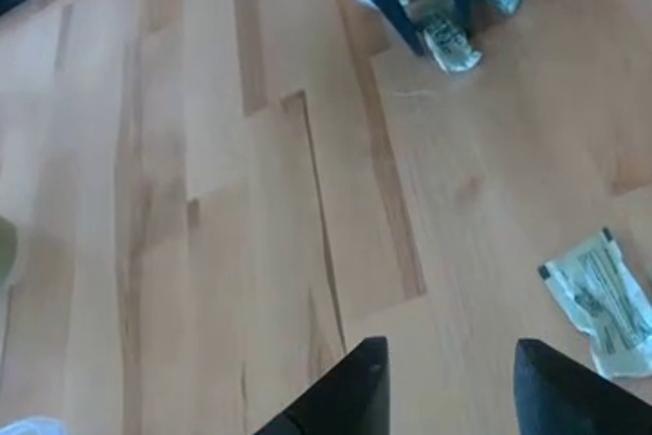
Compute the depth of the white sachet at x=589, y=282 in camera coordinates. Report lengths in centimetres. 23.4 cm
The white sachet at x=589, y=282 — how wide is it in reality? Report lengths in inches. 1.0 in
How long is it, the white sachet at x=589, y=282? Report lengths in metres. 0.057 m
